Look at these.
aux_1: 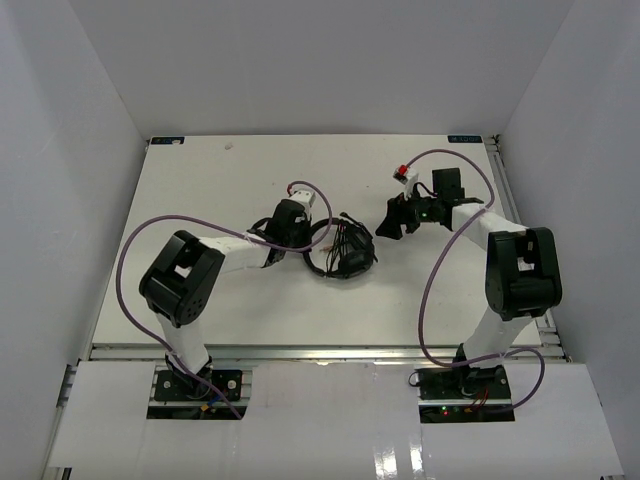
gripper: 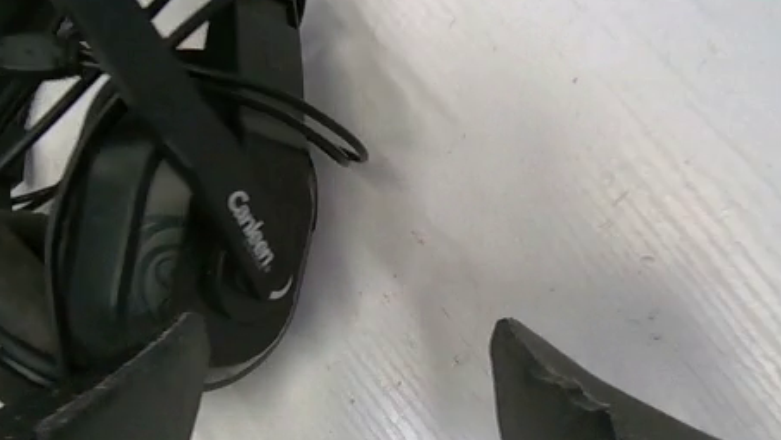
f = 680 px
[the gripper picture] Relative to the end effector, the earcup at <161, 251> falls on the left.
